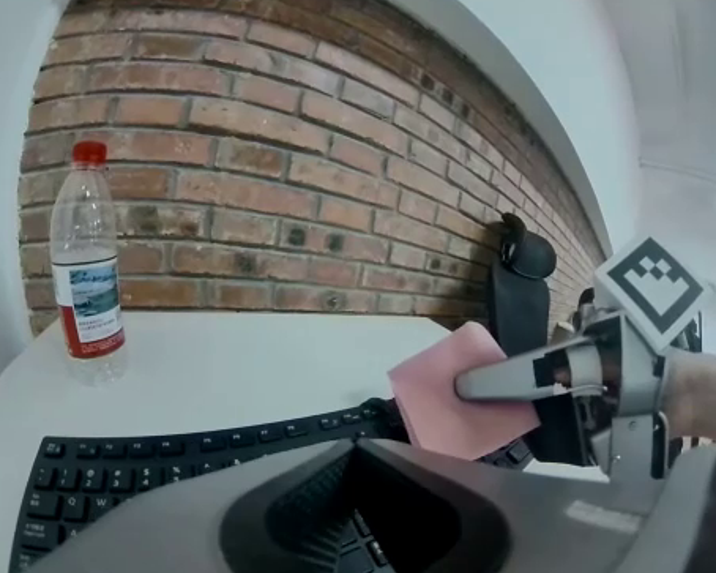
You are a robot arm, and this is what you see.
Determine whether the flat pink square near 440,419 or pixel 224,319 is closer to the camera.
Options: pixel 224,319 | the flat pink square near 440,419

the flat pink square near 440,419

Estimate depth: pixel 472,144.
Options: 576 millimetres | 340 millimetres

576 millimetres

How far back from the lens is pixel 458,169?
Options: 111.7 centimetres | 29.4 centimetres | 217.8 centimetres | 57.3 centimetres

57.3 centimetres

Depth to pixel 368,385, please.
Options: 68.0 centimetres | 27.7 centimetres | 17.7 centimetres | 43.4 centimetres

27.7 centimetres

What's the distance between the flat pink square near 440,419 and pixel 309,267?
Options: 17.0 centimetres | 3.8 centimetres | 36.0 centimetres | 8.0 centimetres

36.0 centimetres

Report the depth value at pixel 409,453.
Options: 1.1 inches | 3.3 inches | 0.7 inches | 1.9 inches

3.3 inches

